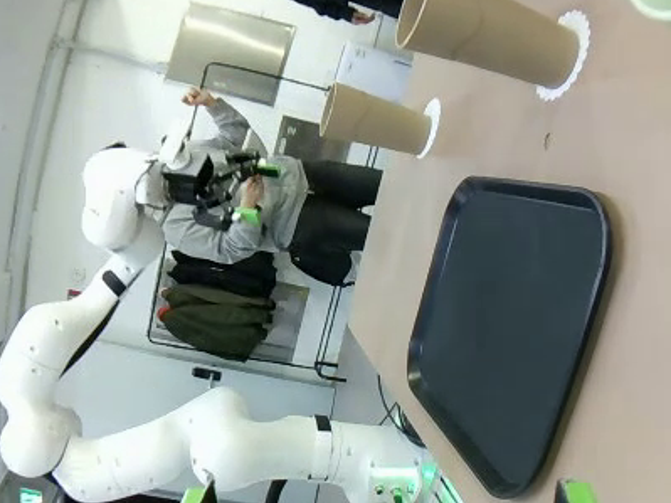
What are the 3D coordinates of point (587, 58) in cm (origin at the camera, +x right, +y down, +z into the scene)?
(22.5, -18.2, 50.8)

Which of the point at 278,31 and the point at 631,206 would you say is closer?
the point at 631,206

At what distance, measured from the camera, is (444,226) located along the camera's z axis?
73.2 centimetres

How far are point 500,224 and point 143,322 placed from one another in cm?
404.6

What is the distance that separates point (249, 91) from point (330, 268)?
1384 millimetres

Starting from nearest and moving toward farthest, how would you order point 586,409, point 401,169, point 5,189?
point 586,409 < point 401,169 < point 5,189

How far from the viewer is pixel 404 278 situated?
2.883 feet

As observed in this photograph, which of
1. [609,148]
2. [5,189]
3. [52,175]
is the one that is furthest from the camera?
[52,175]

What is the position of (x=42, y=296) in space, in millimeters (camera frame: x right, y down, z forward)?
(-2132, 282, 4108)

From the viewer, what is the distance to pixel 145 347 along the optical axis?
14.129 ft

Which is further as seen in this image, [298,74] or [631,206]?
[298,74]

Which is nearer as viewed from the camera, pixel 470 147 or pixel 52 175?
pixel 470 147

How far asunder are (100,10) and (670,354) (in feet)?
14.446

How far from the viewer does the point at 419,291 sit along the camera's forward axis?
2.636 feet

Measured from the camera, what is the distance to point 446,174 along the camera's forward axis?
2.637 ft

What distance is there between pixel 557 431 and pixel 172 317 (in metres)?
4.007

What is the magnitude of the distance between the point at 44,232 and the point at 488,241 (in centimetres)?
408.3

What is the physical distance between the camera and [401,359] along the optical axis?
0.820 m

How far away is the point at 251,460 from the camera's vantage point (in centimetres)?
88.5

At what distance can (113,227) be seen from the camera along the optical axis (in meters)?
0.954

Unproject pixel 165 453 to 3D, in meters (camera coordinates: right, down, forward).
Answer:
(-0.275, 0.316, 0.915)

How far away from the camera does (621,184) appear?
0.426 m

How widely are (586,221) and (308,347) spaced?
4.294 m
